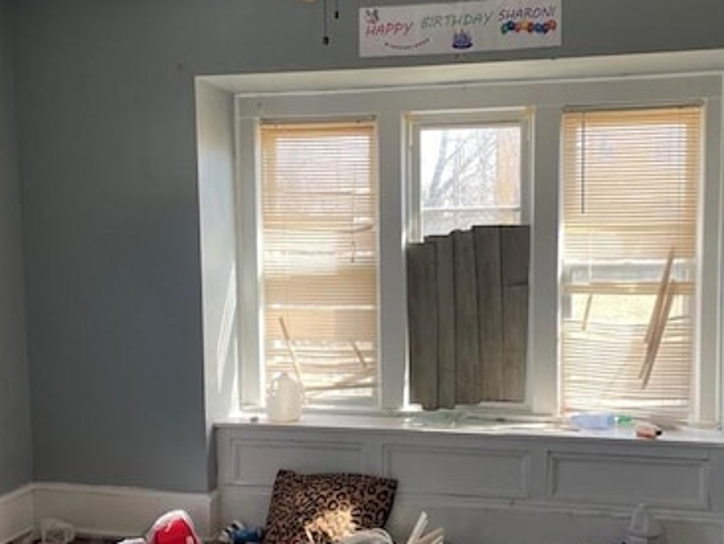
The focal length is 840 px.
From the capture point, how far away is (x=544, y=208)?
397 centimetres

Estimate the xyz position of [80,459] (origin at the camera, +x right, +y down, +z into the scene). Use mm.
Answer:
(-1417, 949, 4259)

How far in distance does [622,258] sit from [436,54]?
129 cm

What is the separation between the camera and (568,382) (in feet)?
13.3

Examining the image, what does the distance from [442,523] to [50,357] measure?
2.12 meters

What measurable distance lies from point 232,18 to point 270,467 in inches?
84.8

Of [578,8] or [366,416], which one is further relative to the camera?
[366,416]

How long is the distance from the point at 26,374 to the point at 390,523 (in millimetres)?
1982

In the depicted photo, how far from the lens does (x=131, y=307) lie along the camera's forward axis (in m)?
4.14

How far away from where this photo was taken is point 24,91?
4.22 metres

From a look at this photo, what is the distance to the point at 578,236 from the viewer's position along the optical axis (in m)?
3.96

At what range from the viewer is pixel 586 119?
3911mm

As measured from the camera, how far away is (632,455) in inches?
144

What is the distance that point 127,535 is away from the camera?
418 cm

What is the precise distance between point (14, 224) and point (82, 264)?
1.27 ft

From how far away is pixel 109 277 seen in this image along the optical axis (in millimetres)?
4163

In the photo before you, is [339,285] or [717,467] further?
[339,285]

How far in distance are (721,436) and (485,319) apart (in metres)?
1.19

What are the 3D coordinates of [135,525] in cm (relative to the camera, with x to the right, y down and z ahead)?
(-112, 126, 418)

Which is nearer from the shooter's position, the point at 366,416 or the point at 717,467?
the point at 717,467

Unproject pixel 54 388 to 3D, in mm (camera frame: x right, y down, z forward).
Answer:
(-1547, 591, 4281)
